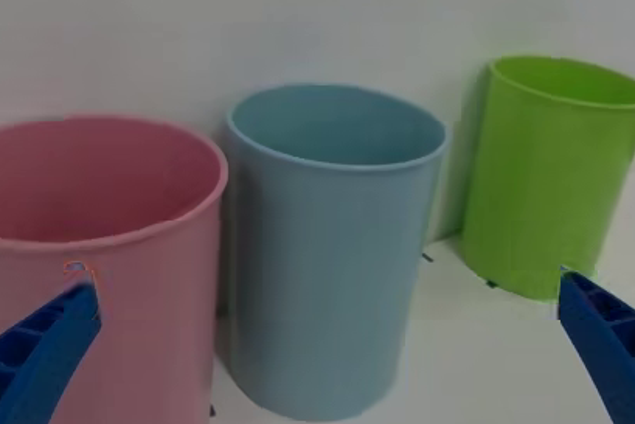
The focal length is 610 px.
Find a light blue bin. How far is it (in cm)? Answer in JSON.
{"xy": [328, 260], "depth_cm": 41.5}
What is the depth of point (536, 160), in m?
0.60
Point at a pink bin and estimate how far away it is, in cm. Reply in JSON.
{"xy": [138, 370], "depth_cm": 32.9}
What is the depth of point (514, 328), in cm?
59.5
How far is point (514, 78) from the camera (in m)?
0.69
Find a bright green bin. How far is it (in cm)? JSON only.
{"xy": [555, 166], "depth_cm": 58.9}
